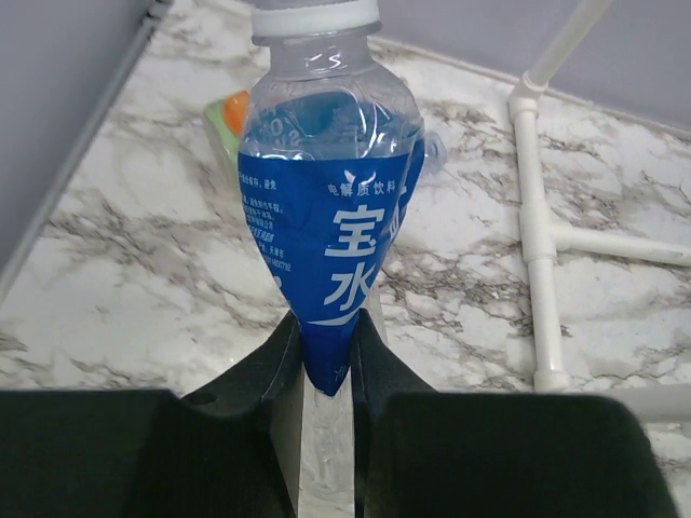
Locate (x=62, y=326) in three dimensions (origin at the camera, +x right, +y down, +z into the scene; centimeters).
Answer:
(-26.2, 5.7, 38.2)

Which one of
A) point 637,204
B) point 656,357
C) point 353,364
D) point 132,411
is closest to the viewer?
point 132,411

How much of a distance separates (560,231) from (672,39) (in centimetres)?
27.7

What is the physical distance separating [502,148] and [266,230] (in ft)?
1.60

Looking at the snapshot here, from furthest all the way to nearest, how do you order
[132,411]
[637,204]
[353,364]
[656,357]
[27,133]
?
1. [637,204]
2. [656,357]
3. [27,133]
4. [353,364]
5. [132,411]

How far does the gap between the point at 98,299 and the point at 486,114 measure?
0.49 meters

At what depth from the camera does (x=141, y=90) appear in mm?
482

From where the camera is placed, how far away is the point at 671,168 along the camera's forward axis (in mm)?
559

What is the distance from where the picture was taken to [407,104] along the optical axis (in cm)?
10.9

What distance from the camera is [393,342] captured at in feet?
1.38

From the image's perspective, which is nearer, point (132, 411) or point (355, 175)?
point (132, 411)

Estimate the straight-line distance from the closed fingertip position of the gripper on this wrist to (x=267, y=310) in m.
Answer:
0.28

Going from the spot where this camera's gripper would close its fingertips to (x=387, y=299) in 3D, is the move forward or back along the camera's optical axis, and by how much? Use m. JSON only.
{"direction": "forward", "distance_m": 0.287}

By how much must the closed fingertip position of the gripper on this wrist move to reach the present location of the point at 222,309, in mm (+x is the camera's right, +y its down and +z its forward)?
(-115, 25, 259)

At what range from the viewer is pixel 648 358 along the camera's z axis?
1.497 feet

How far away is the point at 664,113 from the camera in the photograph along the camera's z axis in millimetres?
583

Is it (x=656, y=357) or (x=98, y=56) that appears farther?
(x=98, y=56)

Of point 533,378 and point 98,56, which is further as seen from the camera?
point 98,56

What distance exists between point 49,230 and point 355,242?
42.7 cm

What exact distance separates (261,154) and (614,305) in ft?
1.62

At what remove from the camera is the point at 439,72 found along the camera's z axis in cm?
55.8

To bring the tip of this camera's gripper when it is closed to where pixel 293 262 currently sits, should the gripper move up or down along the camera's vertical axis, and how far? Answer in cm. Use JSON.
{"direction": "up", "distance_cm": 1.9}

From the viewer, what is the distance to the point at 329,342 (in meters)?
0.12

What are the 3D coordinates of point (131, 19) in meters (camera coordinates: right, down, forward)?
(-0.279, -0.313, 0.536)

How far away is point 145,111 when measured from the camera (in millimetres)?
473

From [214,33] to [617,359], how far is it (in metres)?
0.61

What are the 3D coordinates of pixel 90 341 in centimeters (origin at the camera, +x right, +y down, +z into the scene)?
(-23.5, 7.0, 38.1)
